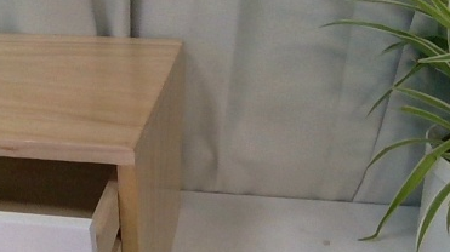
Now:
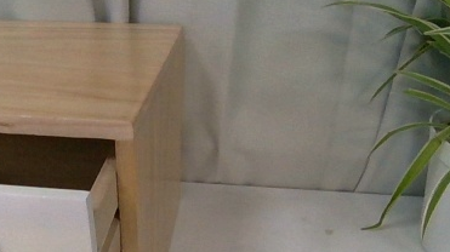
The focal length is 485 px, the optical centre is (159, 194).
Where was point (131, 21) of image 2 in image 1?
[133, 35]
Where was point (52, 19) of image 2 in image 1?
[55, 33]
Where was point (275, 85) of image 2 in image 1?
[274, 98]
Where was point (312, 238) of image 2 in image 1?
[309, 249]
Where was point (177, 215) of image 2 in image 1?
[177, 225]
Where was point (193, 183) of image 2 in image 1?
[193, 192]
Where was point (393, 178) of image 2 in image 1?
[390, 189]
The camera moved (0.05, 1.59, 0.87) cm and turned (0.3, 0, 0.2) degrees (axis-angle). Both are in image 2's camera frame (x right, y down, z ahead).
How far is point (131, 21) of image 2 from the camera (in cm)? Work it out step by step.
Same point in image 1: (133, 35)
Lens distortion: small
Without the rotation = (133, 35) rotated by (-0.3, 0, -0.2) degrees = (132, 38)
Shift in y = 38 - 21 = 17 px
Pixels from centre = 38 - 194 = -156 px
Depth = (focal length * move down - pixels from centre * move ahead) / shift = (485 * 1.59 - (-156) * 0.87) / 17 = (771.15 - (-135.72)) / 17 = 906.87 / 17 = 53.3 cm
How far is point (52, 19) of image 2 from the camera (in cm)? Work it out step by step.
Same point in image 1: (55, 33)
Lens distortion: small
Without the rotation = (55, 33) rotated by (-0.3, 0, -0.2) degrees = (55, 36)
Shift in y = 36 - 19 = 17 px
Pixels from centre = 36 - 194 = -158 px
Depth = (focal length * move down - pixels from centre * move ahead) / shift = (485 * 1.59 - (-158) * 0.87) / 17 = (771.15 - (-137.46)) / 17 = 908.61 / 17 = 53.4 cm
